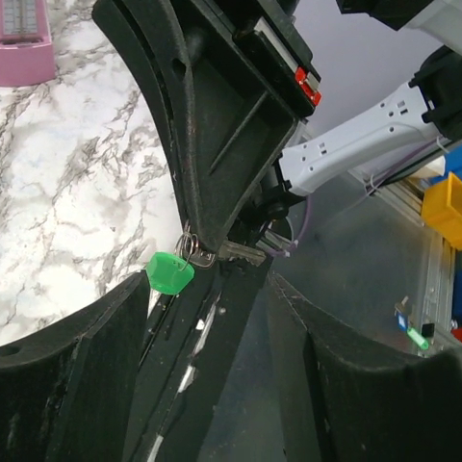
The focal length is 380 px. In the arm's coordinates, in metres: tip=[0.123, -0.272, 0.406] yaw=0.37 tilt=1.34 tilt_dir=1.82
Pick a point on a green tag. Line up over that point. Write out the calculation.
Green tag: at (169, 271)
Spot straight below the gripper: (74, 370)
Gap right in the image: about -0.005 m (measured parallel to the ground, though from here the point appears right of the landing spot)
Gap up in the image: about 0.014 m
Image right, in the arm's axes = (cos(yaw), sin(yaw)) = (cos(0.37), sin(0.37)) = (0.932, 0.362)
Image up, in the arm's axes = (-sin(yaw), cos(yaw)) = (-0.362, 0.932)
Move = gap right * image right + gap up * image up = -0.005 * (0.932, 0.362) + 0.014 * (-0.362, 0.932) = (-0.010, 0.011) m
New position = tip + move = (0.123, -0.272) + (-0.010, 0.011) = (0.113, -0.261) m
Distance to move = sqrt((-0.010)^2 + 0.011^2) = 0.015 m
Lined up before moving (within 0.02 m)? 0.015 < 0.02, so yes
